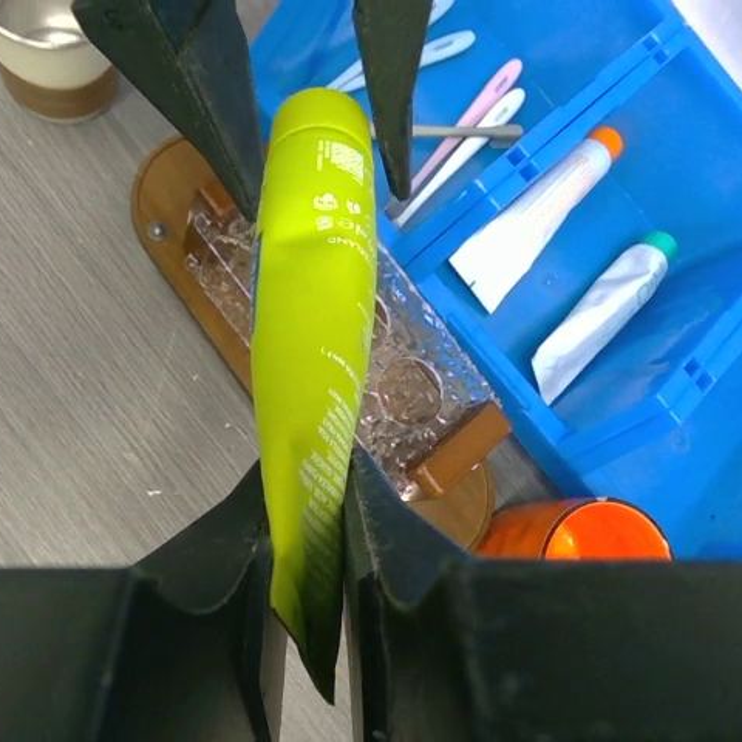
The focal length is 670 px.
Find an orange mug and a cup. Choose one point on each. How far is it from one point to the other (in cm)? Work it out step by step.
Orange mug: pixel (560, 529), depth ~ 36.3 cm
Cup: pixel (59, 78), depth ~ 36.2 cm
Difference in the image plane ~ 36.7 cm
Depth difference = 36.3 - 36.2 = 0.1 cm
Straight-line distance = sqrt(difference in the image plane**2 + depth difference**2) = sqrt(36.7**2 + 0.1**2) = 36.7 cm
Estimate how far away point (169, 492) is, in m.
0.389
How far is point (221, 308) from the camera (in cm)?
38.4
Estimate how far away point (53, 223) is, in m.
0.399
